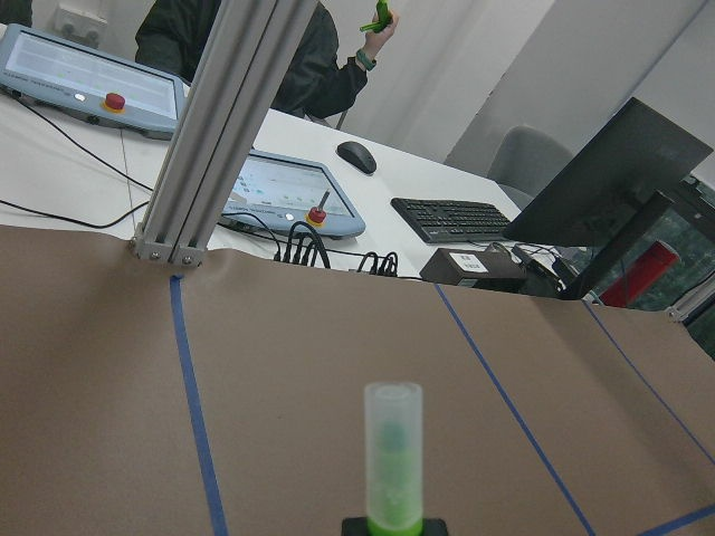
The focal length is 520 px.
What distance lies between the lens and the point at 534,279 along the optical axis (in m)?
1.16

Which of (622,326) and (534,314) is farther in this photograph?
(622,326)

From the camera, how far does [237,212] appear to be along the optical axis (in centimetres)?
80.0

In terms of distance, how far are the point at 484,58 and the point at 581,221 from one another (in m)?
1.45

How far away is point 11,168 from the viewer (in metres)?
0.68

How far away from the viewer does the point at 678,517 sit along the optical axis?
650mm

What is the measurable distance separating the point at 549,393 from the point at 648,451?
0.567 feet

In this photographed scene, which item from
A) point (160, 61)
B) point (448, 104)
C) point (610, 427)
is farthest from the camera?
point (448, 104)

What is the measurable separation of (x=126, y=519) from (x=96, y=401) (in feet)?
0.31

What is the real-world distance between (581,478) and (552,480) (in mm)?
53

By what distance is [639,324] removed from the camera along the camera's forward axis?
109.0 cm

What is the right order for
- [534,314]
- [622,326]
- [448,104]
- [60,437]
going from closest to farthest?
1. [60,437]
2. [534,314]
3. [622,326]
4. [448,104]

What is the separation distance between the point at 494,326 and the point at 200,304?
1.466 feet

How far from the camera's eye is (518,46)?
2.12m

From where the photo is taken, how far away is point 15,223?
2.021 feet

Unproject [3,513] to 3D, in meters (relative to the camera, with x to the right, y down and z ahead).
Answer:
(-0.214, 0.147, 0.311)

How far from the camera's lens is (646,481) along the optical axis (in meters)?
0.67

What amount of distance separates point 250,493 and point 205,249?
0.25 metres

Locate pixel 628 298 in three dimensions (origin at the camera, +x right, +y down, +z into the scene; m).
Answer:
(0.666, 0.070, 1.275)

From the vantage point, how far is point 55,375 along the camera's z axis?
0.39m

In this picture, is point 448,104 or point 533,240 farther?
point 448,104

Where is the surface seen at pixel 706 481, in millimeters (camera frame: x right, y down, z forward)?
(508, 308, 750)

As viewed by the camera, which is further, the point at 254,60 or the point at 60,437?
the point at 254,60
